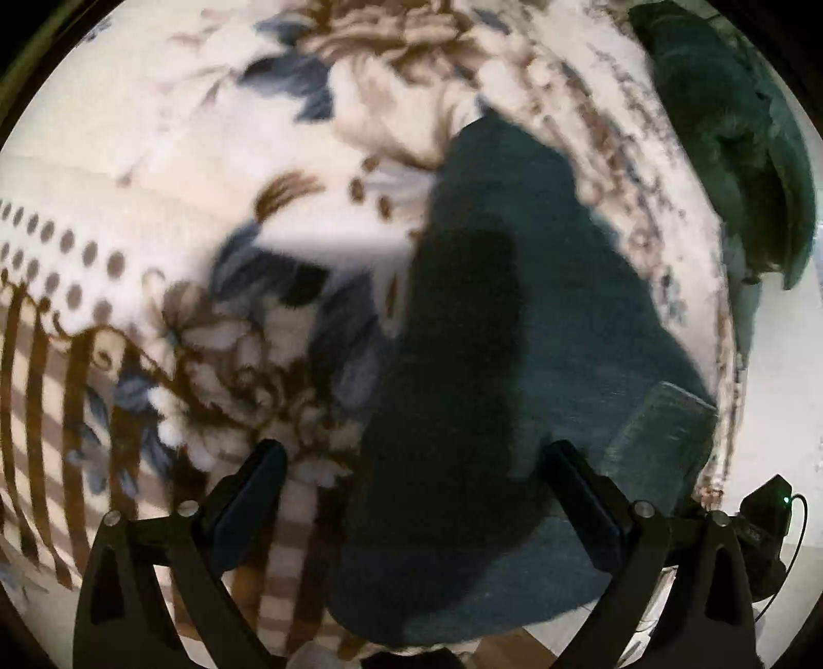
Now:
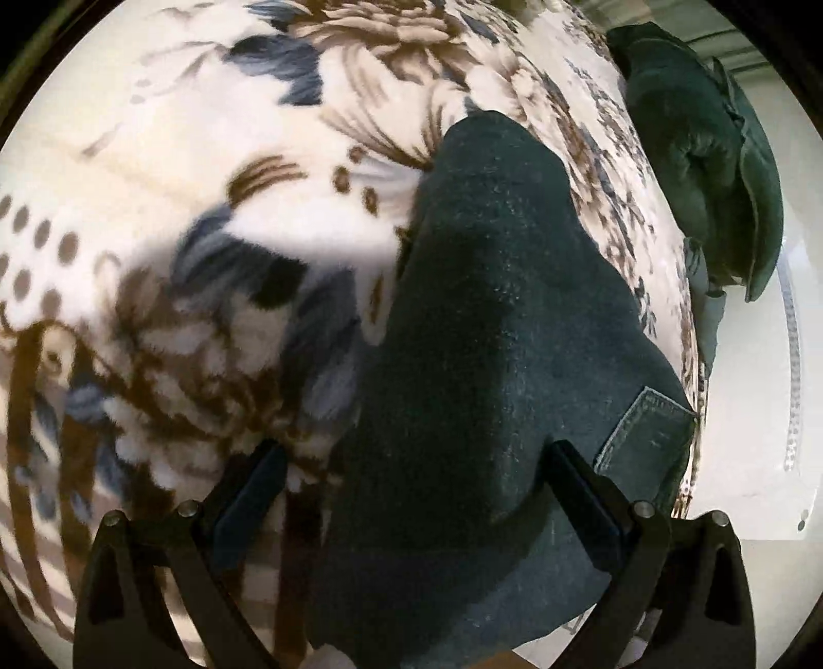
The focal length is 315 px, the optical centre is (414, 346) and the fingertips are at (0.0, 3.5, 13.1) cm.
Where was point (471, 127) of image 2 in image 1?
[478, 133]
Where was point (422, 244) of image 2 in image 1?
[432, 245]
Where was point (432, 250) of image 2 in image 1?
[440, 251]
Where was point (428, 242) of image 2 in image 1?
[437, 243]
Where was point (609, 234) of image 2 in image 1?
[635, 222]
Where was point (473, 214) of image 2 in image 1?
[478, 220]
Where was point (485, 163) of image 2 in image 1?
[490, 168]
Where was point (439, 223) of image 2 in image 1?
[447, 225]
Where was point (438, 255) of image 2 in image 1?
[445, 255]
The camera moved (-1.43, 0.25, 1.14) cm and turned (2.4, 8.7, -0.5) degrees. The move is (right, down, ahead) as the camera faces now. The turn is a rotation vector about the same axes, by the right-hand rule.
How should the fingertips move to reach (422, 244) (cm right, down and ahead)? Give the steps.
In image 1: (432, 245)
Lens distortion: small
Without the rotation = (432, 245) rotated by (-2.4, -8.7, 0.5) degrees = (385, 259)
Disparity in x = 385 − 422 = -37 px
Pixels from centre = 385 − 414 = -29 px
Depth = (focal length × move right − pixels from centre × move ahead) ÷ disparity = (315 × (-1.43) − (-29) × 1.14) ÷ (-37) = (-450.45 − (-33.06)) ÷ (-37) = -417.39 ÷ (-37) = 11.3 cm
Right of the camera = (x − centre x) × depth ÷ focal length = (422 − 414) × 11.3 ÷ 315 = 0.3 cm
Down from the camera = (y − centre y) × depth ÷ focal length = (244 − 346) × 11.3 ÷ 315 = -3.7 cm
From the fingertips = (right, down, depth) − fingertips = (0.3, -3.7, 11.3) − (0.0, 3.5, 13.1) = (0.3, -7.2, -1.8) cm
Between the fingers? no
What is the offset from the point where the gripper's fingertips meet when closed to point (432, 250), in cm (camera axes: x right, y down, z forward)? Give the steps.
In image 1: (440, 251)
Lens distortion: small
Without the rotation = (440, 251) rotated by (-2.4, -8.7, 0.5) degrees = (393, 265)
Disparity in x = 393 − 432 = -39 px
Pixels from centre = 393 − 414 = -21 px
Depth = (focal length × move right − pixels from centre × move ahead) ÷ disparity = (315 × (-1.43) − (-21) × 1.14) ÷ (-39) = (-450.45 − (-23.94)) ÷ (-39) = -426.51 ÷ (-39) = 10.9 cm
Right of the camera ≈ 0.6 cm
Down from the camera ≈ -3.5 cm
From the fingertips = (right, down, depth) − fingertips = (0.6, -3.5, 10.9) − (0.0, 3.5, 13.1) = (0.6, -7.0, -2.2) cm
Between the fingers? no
